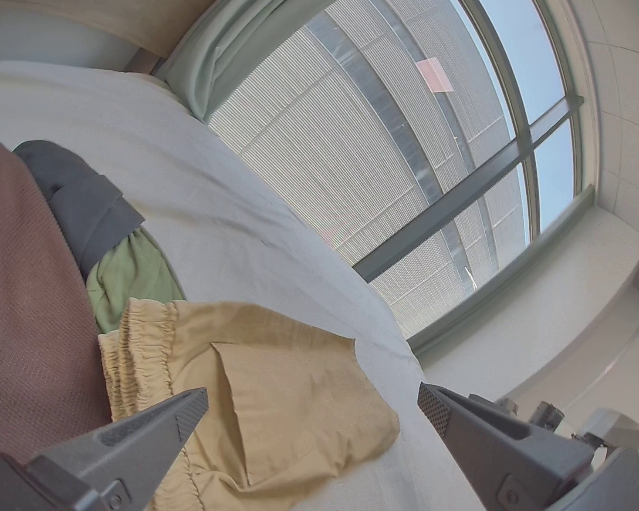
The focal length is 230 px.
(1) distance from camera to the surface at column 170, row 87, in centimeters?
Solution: 66.8 cm
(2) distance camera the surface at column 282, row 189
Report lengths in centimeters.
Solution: 119.2 cm
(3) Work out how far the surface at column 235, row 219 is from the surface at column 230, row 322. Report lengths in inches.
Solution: 13.0 in
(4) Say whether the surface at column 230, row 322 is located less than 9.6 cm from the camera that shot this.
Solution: No
